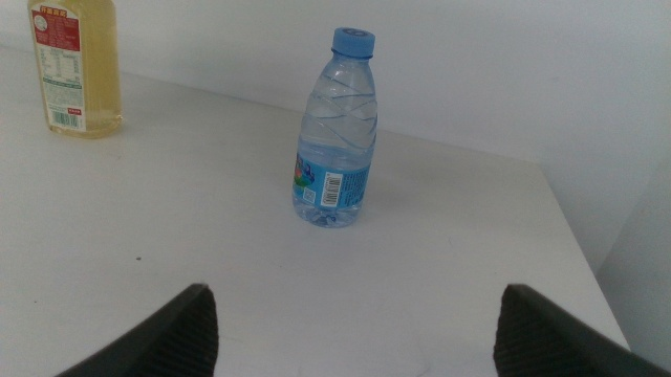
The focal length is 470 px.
Q1. If the gripper were lined up over the blue cap at (352, 40) but meant to reach the yellow juice bottle at (73, 24), which way should it shift in the image, left or right?
A1. left

Q2. If the photo is rotated 180 degrees, on which side of the blue cap at (352, 40) does the yellow juice bottle at (73, 24) appear, left or right?
A2. right

